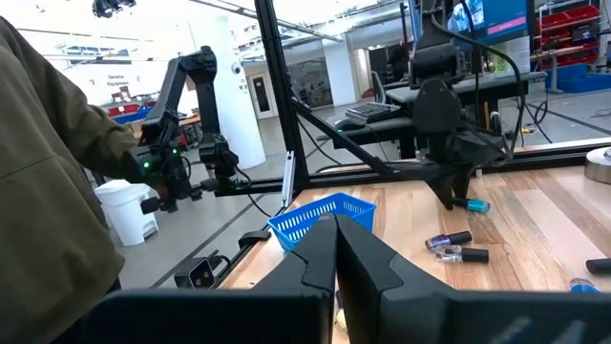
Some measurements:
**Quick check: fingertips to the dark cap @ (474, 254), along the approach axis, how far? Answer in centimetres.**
about 24 centimeters

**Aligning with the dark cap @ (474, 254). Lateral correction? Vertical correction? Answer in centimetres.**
right by 21 centimeters; down by 18 centimeters

